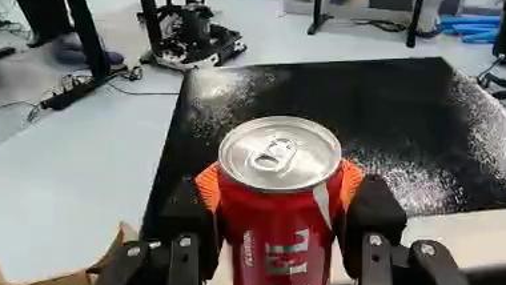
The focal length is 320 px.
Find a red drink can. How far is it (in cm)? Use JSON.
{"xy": [278, 232], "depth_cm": 13.5}
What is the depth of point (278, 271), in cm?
14.7
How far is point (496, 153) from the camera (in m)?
0.36
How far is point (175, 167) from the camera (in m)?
0.34
